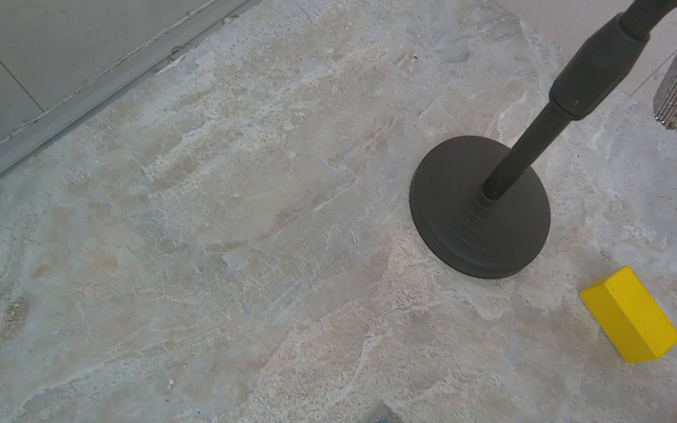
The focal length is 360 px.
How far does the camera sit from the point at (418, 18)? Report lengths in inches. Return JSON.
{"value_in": 14.3}

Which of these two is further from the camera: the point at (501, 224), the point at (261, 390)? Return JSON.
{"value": "point at (501, 224)"}

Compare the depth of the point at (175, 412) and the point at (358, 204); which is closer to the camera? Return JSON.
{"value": "point at (175, 412)"}

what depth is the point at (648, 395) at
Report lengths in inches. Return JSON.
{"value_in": 8.7}

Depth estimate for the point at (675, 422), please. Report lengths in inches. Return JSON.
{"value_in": 8.4}

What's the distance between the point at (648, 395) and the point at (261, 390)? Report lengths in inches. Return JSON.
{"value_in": 10.4}

